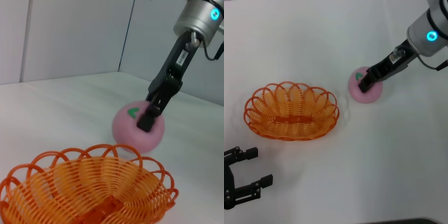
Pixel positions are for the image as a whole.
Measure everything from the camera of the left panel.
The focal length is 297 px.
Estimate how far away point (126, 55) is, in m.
0.853
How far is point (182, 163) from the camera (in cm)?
40.9
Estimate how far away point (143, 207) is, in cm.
28.0
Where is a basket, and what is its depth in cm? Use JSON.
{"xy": [86, 190], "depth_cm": 28.6}
